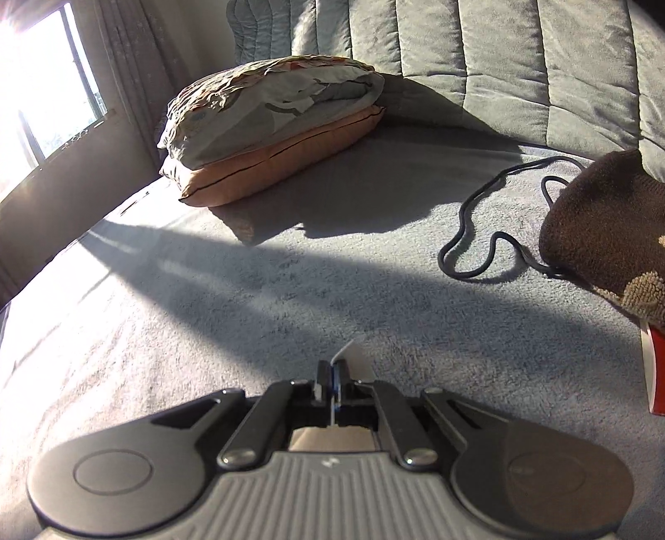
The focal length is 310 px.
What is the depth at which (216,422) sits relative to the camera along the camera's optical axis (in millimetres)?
67

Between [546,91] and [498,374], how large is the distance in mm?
403

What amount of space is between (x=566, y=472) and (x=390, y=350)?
0.565ft

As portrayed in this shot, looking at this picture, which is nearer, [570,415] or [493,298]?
[570,415]

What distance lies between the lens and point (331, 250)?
12.63 inches

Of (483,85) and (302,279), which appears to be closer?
(302,279)

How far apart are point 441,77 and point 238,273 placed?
1.493 feet

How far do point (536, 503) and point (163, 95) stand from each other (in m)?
2.383

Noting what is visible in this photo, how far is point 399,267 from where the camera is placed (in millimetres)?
270

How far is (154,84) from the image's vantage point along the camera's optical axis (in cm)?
149.0

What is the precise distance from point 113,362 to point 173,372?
4.74 inches

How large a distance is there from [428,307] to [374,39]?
571 millimetres

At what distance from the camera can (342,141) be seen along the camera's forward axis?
51.5 centimetres

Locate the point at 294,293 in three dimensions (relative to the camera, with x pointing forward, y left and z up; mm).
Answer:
(289, 35, -2)

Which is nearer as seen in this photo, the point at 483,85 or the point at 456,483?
the point at 456,483

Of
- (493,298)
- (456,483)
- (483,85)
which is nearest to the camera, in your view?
(456,483)

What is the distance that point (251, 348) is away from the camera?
0.832ft

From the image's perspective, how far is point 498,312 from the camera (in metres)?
0.204

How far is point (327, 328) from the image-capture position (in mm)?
246

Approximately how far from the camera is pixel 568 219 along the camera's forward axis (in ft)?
0.598

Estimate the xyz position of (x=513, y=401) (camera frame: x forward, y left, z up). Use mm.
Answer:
(157, -111, -67)

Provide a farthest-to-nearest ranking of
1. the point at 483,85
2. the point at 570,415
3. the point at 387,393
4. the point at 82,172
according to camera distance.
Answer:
the point at 82,172 > the point at 483,85 > the point at 570,415 > the point at 387,393

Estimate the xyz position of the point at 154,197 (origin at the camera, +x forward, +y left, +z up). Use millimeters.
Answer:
(858, 574, 308)
